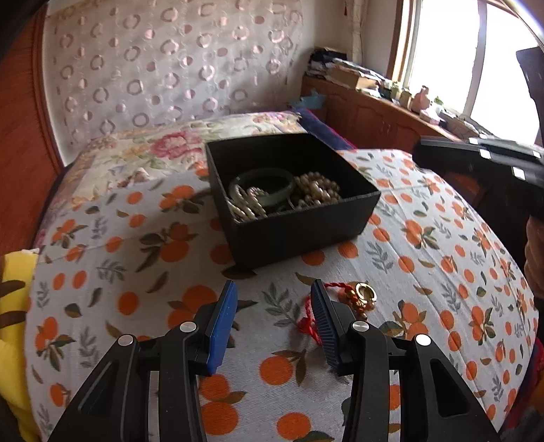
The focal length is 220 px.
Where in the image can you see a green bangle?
(263, 184)

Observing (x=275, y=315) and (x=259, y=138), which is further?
(x=259, y=138)

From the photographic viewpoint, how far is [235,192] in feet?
0.70

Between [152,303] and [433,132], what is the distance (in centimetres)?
144.7

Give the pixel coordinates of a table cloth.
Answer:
(433, 259)

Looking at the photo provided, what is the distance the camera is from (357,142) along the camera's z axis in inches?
61.22

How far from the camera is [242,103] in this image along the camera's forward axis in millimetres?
1839

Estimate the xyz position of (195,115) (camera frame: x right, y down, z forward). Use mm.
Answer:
(-702, -977, 1745)

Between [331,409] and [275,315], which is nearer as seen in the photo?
[331,409]

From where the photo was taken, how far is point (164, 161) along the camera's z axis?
81.0 centimetres

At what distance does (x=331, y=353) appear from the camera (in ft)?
0.23

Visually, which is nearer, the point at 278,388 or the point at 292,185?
the point at 278,388

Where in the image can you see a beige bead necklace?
(315, 191)

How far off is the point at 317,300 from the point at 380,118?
1596mm

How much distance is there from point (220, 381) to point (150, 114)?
6.720 feet

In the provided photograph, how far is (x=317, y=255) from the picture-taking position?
0.19m

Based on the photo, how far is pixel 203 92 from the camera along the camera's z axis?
1627 millimetres

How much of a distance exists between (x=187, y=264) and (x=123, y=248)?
7.5 cm

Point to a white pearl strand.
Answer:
(244,206)

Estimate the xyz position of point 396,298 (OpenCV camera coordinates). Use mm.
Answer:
(109, 66, 157)

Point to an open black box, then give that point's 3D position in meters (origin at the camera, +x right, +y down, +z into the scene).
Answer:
(296, 231), at (0.017, 0.007, 0.155)

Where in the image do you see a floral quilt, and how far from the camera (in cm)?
(162, 146), 90.6 cm

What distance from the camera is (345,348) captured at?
0.07m
